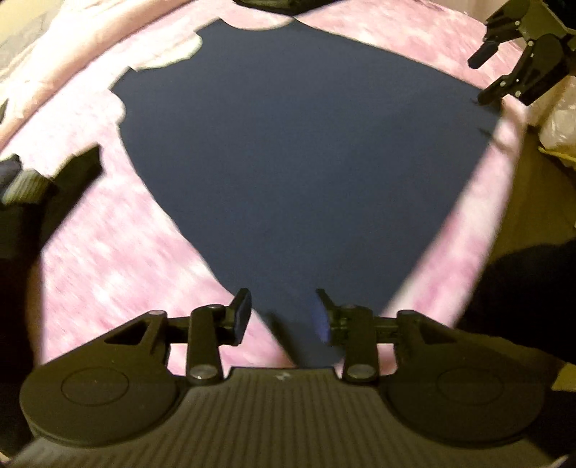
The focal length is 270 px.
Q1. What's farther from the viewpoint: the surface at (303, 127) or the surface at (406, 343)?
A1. Of the surface at (303, 127) and the surface at (406, 343), the one sitting further away is the surface at (303, 127).

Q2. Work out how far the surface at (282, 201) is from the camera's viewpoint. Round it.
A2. From the look of it, the surface at (282, 201) is 27cm from the camera.

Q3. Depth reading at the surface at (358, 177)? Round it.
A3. From the viewpoint of this photo, the surface at (358, 177) is 27cm away.

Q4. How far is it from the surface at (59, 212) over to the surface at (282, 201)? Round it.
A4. The distance separating the surface at (59, 212) and the surface at (282, 201) is roughly 37cm.

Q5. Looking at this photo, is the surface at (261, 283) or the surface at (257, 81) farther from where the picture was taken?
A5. Seen from the camera, of the surface at (261, 283) and the surface at (257, 81) the further one is the surface at (257, 81).

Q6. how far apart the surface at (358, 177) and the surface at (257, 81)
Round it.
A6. The surface at (257, 81) lies at a distance from the surface at (358, 177) of about 23cm.

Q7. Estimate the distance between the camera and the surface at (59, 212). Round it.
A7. In this image, the depth of the surface at (59, 212) is roughly 32cm.

